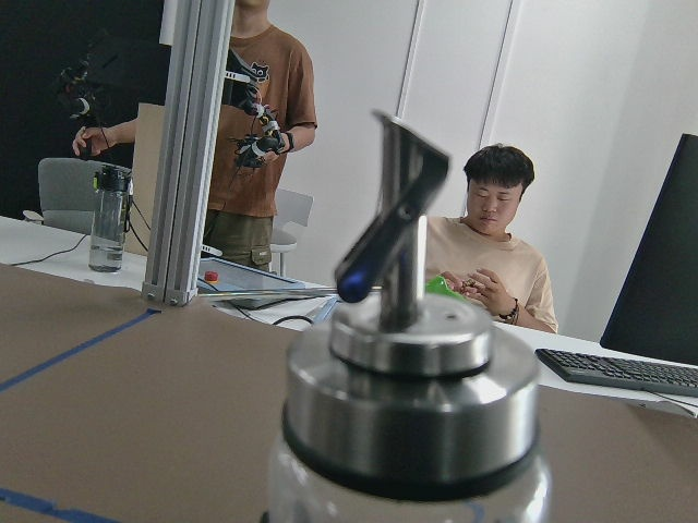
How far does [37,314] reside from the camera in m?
0.581

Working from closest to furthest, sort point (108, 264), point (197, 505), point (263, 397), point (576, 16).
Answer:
point (197, 505)
point (263, 397)
point (108, 264)
point (576, 16)

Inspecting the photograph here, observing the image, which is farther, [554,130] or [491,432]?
[554,130]

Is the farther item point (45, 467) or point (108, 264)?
point (108, 264)

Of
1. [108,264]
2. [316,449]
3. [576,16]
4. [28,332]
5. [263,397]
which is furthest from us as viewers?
[576,16]

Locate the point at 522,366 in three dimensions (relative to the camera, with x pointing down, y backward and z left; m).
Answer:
(0.050, -0.236, -0.081)

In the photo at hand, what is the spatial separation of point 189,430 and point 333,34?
7.877 feet

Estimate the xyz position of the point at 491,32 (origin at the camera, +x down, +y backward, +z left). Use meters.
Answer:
(-1.069, -2.364, -0.661)

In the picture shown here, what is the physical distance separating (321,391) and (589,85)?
8.435 ft

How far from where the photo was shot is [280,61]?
172.4 centimetres

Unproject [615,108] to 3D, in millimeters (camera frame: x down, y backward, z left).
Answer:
(-706, -2344, -1235)

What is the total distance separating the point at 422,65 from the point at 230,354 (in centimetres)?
218.6

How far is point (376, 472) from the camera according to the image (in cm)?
18.7

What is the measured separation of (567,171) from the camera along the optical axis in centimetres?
241.8

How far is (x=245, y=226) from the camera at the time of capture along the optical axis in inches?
69.55

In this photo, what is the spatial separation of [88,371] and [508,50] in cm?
239.4

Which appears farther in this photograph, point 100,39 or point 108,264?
point 100,39

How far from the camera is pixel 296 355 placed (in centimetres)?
22.3

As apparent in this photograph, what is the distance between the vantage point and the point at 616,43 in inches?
90.48

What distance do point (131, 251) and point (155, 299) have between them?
75.0 cm

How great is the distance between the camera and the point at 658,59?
7.496 ft

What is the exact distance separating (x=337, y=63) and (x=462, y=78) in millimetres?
614

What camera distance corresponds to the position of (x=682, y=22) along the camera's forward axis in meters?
2.245
